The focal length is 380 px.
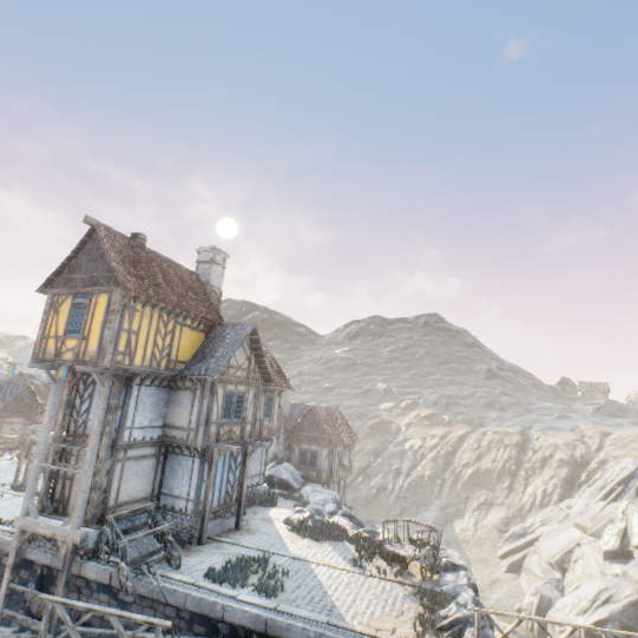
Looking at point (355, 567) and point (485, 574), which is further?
point (485, 574)

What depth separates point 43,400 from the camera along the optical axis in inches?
1999

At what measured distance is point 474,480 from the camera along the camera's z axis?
172 ft

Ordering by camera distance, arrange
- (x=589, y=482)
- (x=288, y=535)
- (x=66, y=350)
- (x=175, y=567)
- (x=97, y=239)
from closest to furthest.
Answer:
1. (x=175, y=567)
2. (x=66, y=350)
3. (x=97, y=239)
4. (x=288, y=535)
5. (x=589, y=482)

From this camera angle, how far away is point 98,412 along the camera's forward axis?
14904 mm

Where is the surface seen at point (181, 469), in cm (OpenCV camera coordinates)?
(-633, 693, 1753)

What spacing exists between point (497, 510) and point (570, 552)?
45.3ft

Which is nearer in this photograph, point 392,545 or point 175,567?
point 175,567

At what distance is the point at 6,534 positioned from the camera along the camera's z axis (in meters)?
15.7

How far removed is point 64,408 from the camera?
1636 centimetres

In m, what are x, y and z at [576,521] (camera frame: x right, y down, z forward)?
(24.61, 19.43, 36.39)

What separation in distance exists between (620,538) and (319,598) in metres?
29.8

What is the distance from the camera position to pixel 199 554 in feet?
50.4

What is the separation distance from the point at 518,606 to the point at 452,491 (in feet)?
65.9

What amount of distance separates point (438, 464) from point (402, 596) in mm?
48081

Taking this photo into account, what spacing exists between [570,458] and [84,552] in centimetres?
5926

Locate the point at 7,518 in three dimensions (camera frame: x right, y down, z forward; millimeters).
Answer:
(-14310, 9163, 17669)

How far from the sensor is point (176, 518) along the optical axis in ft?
55.1

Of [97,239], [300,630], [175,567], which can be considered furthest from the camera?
[97,239]

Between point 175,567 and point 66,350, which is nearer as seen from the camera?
point 175,567

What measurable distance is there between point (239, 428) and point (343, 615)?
9533 millimetres

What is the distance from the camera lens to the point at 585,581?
29.6 meters

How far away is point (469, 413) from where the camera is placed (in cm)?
7754
